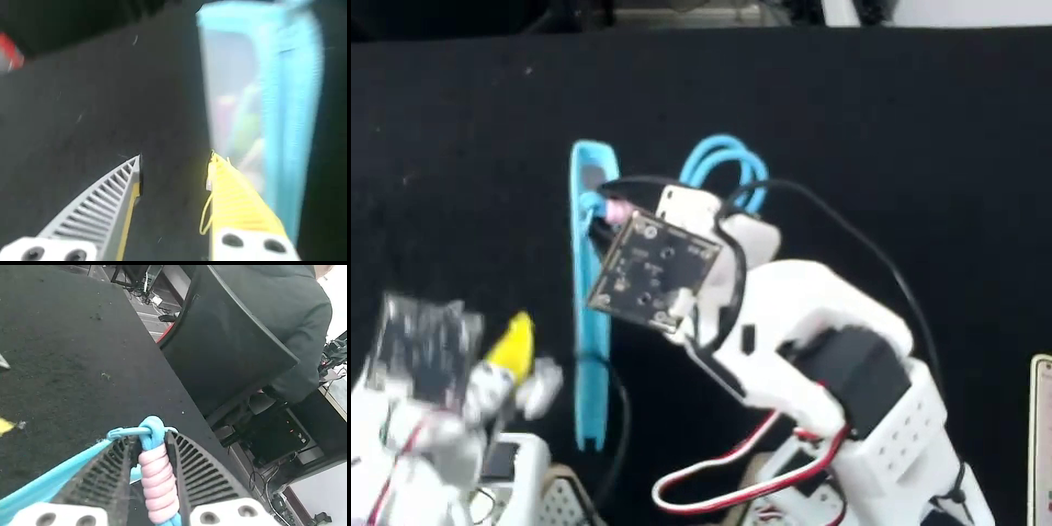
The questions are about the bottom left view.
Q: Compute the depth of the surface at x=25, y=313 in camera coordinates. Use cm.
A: 47.7 centimeters
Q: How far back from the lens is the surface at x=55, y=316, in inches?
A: 20.3 inches
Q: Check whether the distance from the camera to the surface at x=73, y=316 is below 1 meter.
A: yes
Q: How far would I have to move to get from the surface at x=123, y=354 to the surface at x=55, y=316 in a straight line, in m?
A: 0.158 meters
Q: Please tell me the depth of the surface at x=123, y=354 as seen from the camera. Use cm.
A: 55.4 centimeters
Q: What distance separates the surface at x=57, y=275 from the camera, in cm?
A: 59.8 centimeters
